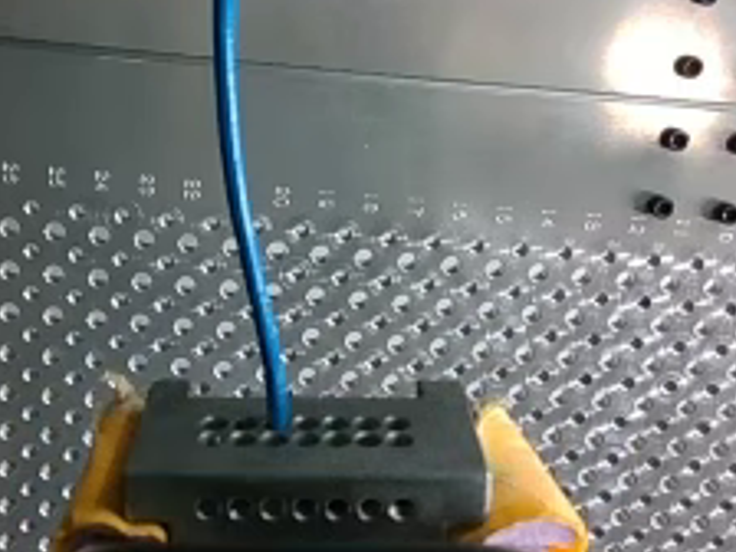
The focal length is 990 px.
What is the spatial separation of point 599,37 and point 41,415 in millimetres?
303

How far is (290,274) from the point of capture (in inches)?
17.65

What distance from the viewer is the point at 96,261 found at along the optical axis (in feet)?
1.439

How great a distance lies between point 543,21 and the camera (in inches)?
16.77

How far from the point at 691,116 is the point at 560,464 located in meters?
0.172

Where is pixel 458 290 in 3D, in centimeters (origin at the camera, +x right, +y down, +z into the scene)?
(4.1, 0.7, 45.7)

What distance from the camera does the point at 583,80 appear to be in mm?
434

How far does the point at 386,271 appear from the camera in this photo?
1.481 feet

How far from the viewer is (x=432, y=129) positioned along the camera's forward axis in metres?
0.435

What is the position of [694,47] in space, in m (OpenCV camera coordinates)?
(0.137, -0.096, 0.435)

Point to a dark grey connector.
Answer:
(307, 464)

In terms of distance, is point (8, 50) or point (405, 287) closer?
point (8, 50)

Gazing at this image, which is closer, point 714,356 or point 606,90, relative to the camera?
point 606,90

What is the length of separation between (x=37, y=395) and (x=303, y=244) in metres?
0.145

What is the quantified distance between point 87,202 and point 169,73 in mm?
67

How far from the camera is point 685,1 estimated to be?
429 millimetres

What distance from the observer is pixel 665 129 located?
44.3cm
